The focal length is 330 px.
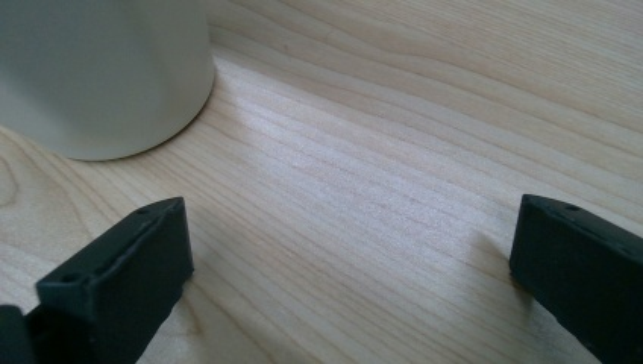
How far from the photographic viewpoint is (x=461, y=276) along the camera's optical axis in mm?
96

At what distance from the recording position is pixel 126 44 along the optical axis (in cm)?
8.0

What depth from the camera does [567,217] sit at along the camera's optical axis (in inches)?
2.63

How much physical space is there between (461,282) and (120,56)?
0.358 ft

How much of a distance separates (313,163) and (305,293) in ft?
0.140

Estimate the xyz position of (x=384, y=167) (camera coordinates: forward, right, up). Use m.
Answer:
(0.112, 0.021, 0.005)

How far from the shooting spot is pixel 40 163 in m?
0.112

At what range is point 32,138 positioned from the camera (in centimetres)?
9.8

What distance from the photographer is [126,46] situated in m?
0.080

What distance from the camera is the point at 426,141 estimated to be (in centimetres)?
11.7

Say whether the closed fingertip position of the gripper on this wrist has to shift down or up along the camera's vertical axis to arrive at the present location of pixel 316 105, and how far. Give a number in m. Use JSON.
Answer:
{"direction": "up", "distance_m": 0.035}

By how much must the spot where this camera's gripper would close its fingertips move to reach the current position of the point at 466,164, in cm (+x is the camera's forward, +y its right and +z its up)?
(0.0, 4.1, 1.2)

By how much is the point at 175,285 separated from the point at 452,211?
0.082 meters

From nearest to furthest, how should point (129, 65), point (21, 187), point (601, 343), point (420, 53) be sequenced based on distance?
point (601, 343), point (129, 65), point (21, 187), point (420, 53)

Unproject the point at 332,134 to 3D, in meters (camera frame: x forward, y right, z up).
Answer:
(0.118, 0.004, 0.017)

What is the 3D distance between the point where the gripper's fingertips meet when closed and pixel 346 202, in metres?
0.007

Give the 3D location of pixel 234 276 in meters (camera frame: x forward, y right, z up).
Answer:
(0.095, -0.025, -0.028)

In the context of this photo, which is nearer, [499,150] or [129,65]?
[129,65]

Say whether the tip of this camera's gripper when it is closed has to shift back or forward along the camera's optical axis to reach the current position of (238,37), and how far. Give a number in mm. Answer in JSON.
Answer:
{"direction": "forward", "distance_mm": 28}

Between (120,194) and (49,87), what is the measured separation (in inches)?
1.56

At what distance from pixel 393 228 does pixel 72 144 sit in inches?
3.96

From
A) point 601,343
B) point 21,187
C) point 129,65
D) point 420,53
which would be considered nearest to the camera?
point 601,343

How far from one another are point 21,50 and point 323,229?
0.083 meters

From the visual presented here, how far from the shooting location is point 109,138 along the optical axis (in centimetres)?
10.0

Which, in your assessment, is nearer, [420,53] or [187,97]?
[187,97]

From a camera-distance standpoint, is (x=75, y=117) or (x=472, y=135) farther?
(x=472, y=135)

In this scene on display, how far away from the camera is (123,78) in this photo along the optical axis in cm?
8.5
